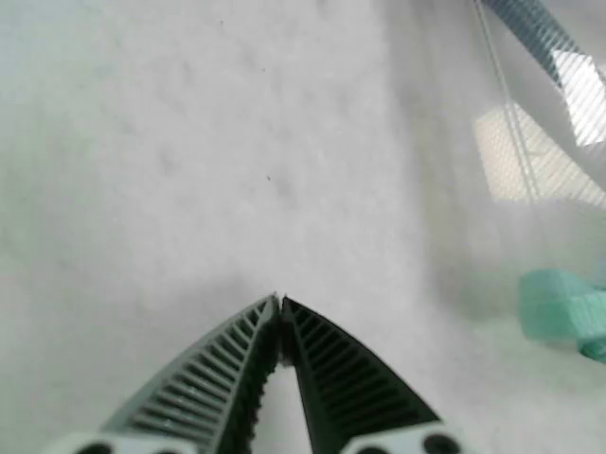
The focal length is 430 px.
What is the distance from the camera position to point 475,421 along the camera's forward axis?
0.439ft

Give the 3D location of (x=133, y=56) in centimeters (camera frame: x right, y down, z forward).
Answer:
(-6.9, -6.9, 17.3)

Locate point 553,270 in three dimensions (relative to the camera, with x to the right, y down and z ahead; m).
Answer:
(0.082, 0.014, 0.142)

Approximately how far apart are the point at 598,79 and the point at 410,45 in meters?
0.069

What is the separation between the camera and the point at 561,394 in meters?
0.136

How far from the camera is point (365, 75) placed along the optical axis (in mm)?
162

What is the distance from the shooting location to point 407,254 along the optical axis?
0.487 ft

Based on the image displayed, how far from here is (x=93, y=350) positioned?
152mm

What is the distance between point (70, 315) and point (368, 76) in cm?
14.1

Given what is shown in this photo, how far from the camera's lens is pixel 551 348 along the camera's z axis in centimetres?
13.9

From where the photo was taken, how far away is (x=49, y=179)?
16.5cm

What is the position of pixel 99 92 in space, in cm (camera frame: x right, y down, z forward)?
(-8.1, -5.4, 17.1)

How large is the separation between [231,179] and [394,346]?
83mm

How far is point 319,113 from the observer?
6.35 inches

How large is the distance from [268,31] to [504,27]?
90 mm

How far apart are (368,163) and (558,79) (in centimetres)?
7.5

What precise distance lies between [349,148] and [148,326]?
3.81 inches

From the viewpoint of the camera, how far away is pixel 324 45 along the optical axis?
0.546 ft
